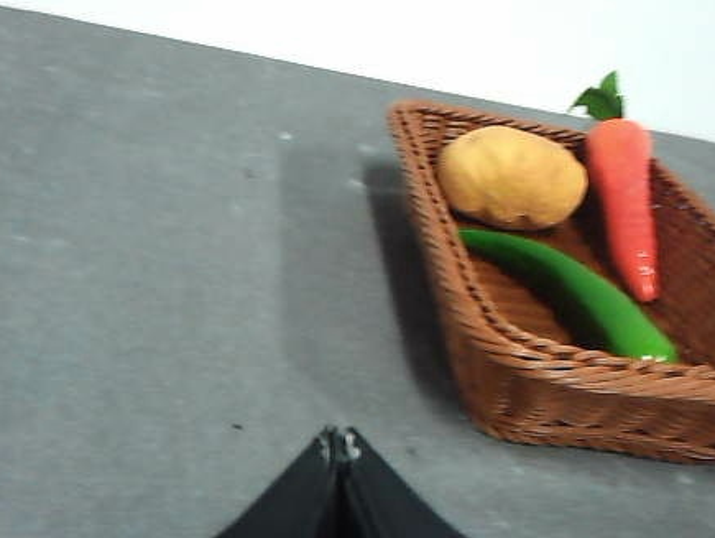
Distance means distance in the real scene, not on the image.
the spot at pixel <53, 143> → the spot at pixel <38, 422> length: 25.0cm.
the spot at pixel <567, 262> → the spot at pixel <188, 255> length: 20.3cm.
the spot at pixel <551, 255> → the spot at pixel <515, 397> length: 13.4cm.
